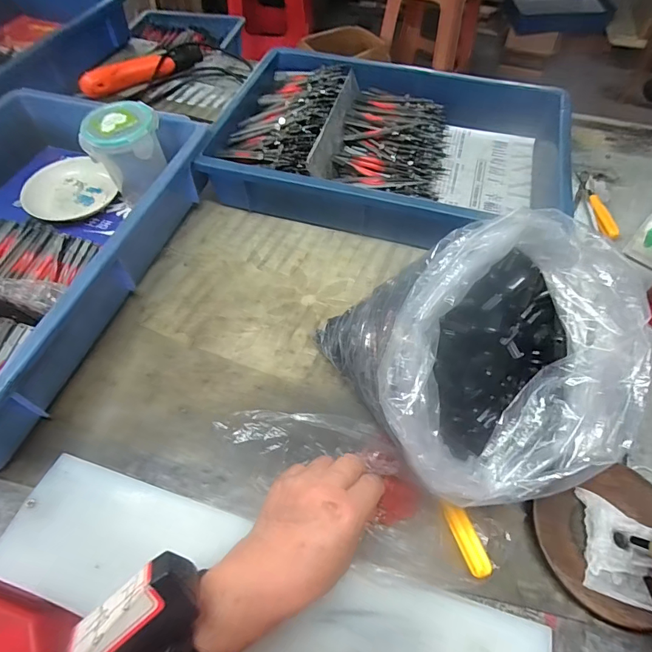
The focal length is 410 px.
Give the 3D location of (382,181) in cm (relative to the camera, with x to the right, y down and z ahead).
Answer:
(6.7, -17.2, 49.3)

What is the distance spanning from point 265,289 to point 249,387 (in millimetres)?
122

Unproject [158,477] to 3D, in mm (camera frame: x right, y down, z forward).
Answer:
(-144, 130, 354)

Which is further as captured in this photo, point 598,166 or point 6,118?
point 598,166

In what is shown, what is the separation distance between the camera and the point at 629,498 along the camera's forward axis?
34.0 cm

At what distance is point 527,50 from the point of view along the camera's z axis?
1.837m

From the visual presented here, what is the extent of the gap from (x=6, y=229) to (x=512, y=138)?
0.677m

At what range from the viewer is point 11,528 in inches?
12.72

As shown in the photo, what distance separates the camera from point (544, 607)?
306 mm

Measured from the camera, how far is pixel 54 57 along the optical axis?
630 mm

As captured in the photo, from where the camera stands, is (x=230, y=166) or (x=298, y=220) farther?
(x=298, y=220)

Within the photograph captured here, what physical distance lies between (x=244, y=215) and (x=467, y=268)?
1.125 feet

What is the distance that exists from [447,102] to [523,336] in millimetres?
456

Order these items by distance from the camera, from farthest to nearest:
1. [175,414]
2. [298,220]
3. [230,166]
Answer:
1. [298,220]
2. [230,166]
3. [175,414]

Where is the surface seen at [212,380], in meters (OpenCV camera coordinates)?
(-0.112, 0.053, 0.407)

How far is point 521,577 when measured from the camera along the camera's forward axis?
31.4 cm

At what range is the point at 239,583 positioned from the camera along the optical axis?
0.816 feet

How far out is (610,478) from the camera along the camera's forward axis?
13.68 inches

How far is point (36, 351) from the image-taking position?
33.7cm

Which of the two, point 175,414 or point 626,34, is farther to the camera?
point 626,34

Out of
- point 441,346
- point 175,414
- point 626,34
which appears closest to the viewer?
point 441,346

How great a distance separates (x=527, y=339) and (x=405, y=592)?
210 mm

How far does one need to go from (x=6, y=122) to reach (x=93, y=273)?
0.338 meters
